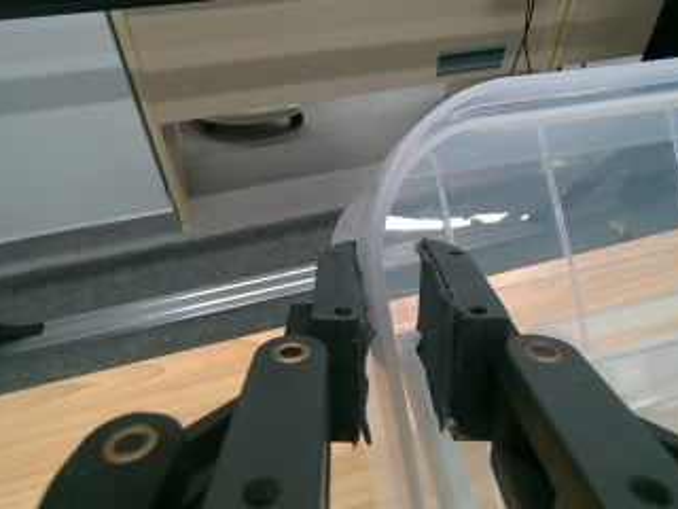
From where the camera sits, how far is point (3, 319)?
114.3 cm

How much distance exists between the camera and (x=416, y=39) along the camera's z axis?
4.027ft

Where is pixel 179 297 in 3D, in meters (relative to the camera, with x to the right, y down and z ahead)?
(-0.407, 0.110, 1.175)

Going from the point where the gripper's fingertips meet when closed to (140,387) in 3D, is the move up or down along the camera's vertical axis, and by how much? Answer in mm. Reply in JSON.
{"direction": "down", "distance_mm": 83}

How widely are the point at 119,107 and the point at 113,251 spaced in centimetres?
42.2

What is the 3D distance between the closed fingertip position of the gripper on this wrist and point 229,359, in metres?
0.24

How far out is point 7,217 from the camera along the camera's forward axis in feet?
3.91

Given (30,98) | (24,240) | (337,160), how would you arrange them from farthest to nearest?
(337,160) > (24,240) > (30,98)

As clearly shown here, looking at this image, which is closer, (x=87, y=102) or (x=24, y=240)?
(x=87, y=102)

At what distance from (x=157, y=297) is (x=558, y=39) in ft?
4.42

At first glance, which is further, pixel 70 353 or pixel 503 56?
pixel 503 56

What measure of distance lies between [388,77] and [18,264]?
1.15 metres

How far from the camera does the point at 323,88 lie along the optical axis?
1.24 metres

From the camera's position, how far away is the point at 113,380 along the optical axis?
0.32 m

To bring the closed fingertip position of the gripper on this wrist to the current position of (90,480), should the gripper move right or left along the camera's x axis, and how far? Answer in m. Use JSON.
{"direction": "left", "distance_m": 0.038}

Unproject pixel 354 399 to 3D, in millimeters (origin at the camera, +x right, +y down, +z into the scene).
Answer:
(3, 25, 81)

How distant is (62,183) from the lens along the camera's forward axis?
1.18m

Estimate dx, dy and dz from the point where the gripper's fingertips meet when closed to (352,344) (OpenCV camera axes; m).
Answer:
(-0.008, 0.008, -0.034)

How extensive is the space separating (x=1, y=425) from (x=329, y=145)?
1.51 m

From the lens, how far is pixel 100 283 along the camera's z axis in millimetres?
1226

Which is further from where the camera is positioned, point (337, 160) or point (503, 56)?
point (337, 160)

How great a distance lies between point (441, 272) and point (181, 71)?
118.2cm

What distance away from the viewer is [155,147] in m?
1.20

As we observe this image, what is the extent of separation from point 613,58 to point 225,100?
1208mm

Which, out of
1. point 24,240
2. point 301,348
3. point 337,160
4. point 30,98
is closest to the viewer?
point 301,348

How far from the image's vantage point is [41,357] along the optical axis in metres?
1.04

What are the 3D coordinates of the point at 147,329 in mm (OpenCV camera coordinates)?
(-460, 180, 1107)
